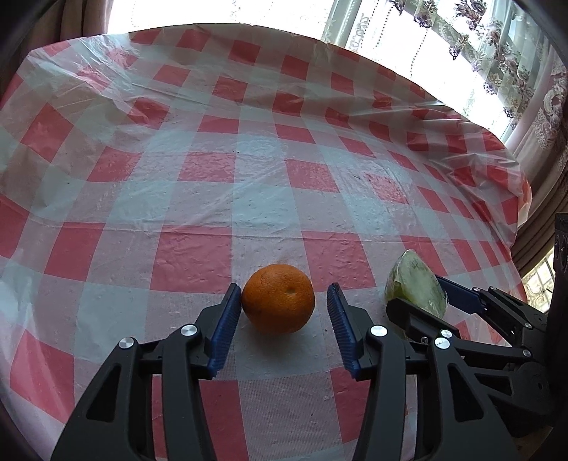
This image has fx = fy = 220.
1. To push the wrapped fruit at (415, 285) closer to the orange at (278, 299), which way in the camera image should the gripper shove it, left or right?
left
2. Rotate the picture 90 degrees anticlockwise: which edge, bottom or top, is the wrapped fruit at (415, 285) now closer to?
top
